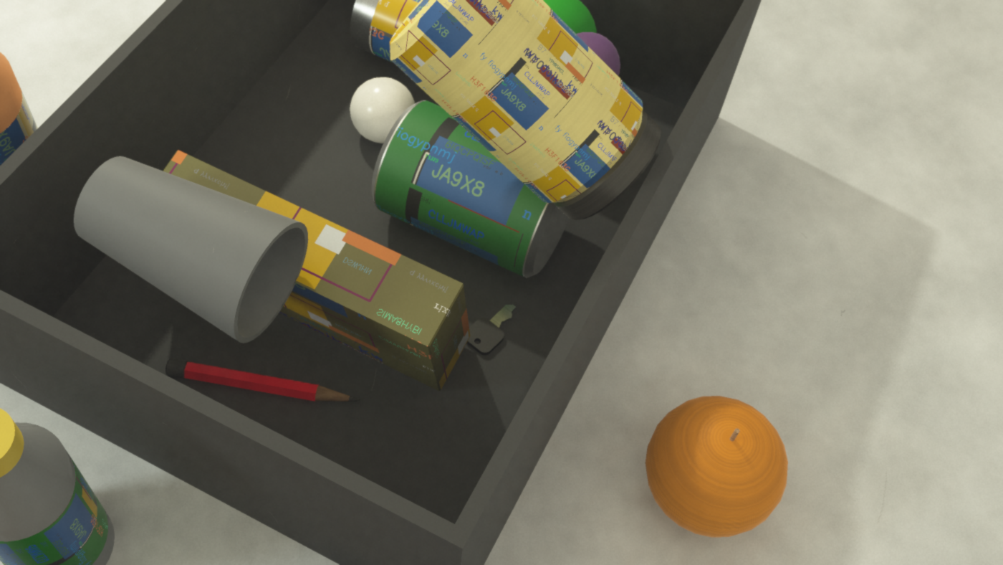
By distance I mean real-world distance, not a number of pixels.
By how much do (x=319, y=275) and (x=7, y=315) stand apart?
151 millimetres

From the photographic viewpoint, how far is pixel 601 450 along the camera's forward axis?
0.623 meters

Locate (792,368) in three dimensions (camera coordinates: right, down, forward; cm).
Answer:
(17.7, 5.2, 66.2)

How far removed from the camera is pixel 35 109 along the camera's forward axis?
0.725 m

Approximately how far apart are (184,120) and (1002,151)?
56.1cm

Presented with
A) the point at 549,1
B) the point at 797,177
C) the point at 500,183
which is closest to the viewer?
the point at 500,183

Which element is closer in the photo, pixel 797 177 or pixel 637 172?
pixel 637 172

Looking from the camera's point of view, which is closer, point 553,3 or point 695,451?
point 695,451

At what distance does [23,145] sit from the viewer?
560 mm

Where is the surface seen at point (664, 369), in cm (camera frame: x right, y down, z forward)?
(9.8, 5.2, 65.5)

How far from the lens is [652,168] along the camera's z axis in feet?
1.912

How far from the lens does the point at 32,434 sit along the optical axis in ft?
1.594

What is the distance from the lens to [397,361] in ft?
2.019

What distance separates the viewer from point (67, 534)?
0.513 metres

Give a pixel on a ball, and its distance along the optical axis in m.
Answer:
(379,107), 0.695 m

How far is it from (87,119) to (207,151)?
0.129m

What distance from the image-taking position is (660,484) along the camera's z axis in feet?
1.863

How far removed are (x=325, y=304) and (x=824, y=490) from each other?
0.301 meters

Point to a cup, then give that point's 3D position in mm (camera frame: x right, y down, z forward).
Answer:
(194,244), at (-146, -18, 516)
